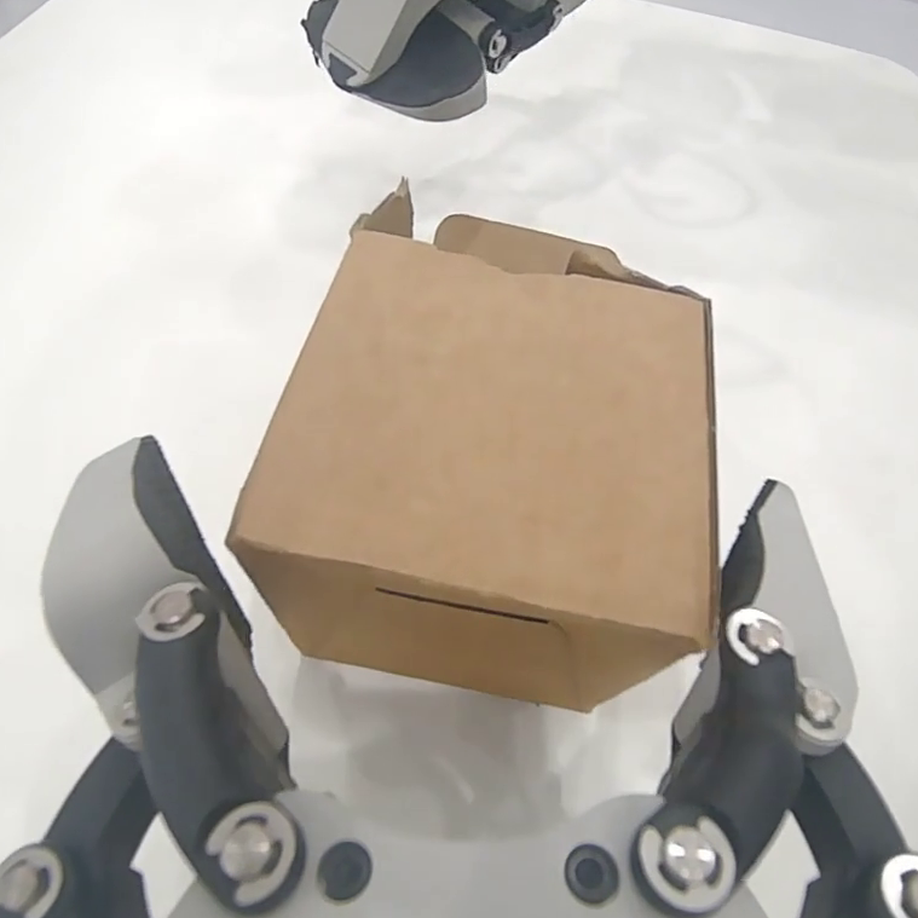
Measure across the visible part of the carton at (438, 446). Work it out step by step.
True size ~ 8.0 cm
Opposite edges: (282, 396), (717, 535)
Size in pixels = sqrt((717 - 282)**2 + (535 - 396)**2) = 457 px
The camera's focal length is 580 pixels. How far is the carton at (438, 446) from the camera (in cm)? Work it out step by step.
Distance = focal length * true size / size in pixels = 580 * 8.0 / 457 = 10.2 cm
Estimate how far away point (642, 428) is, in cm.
10.4
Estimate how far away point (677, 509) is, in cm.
9.7
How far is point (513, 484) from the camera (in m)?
0.097
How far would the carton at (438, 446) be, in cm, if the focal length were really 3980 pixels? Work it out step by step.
Distance = focal length * true size / size in pixels = 3980 * 8.0 / 457 = 69.7 cm
